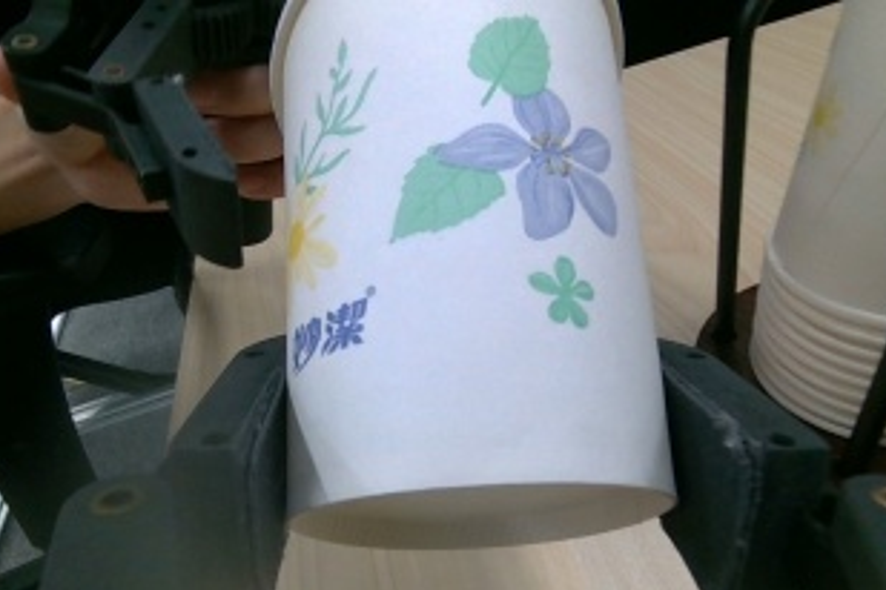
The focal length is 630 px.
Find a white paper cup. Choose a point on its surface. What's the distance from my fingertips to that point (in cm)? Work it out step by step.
Where the fingertips would meet: at (460, 379), depth ≈ 11.2 cm
White paper cup: at (477, 416), depth ≈ 6.1 cm
Forward = object depth − fingertip depth = 6.1 − 11.2 = -5.1 cm
Right of the fingertips ≈ -0.2 cm
Down from the fingertips ≈ 0.1 cm
Straight-line distance = √(forward² + right² + down²) = √((-5.1)² + (-0.2)² + 0.1²) = 5.1 cm
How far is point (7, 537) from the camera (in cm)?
114.5
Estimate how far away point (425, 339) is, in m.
0.063
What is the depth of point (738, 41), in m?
0.168
